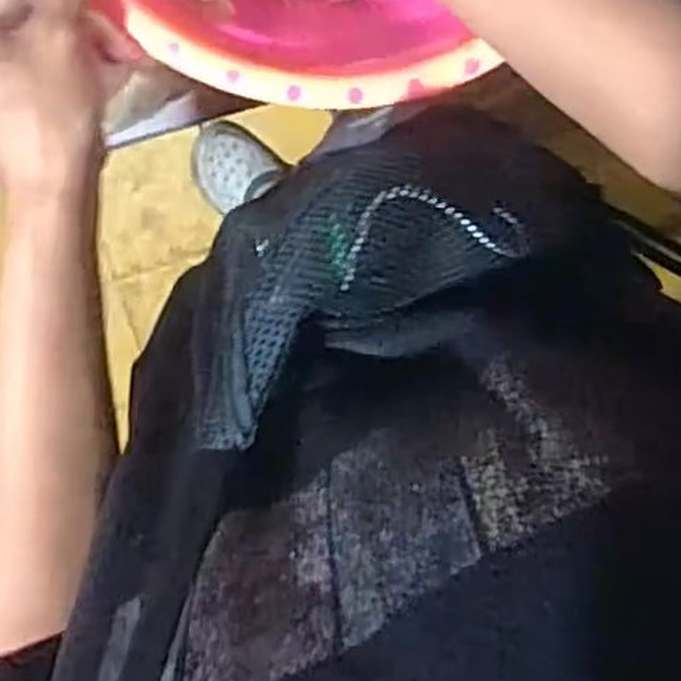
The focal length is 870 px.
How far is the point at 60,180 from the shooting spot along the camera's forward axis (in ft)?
1.245

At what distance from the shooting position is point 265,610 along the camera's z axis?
0.934 ft

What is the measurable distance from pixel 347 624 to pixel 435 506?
38mm

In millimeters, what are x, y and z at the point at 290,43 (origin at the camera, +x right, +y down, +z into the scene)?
(-29, -173, 492)

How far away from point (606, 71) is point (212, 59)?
0.189 meters

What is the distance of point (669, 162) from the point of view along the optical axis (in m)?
0.361

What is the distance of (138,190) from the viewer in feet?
4.363

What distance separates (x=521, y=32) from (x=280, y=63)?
15.9cm

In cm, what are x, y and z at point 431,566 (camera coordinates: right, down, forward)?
(2.5, 5.7, 25.2)

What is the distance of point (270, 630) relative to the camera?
277mm

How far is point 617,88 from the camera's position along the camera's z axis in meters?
0.365

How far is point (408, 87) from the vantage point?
426 mm

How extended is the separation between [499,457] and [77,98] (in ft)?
0.789

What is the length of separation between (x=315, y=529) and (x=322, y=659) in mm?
49

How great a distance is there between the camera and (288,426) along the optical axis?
36.5cm

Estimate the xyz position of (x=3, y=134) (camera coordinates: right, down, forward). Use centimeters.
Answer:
(-14.3, -9.0, 37.7)

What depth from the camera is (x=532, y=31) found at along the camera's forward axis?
1.246 feet
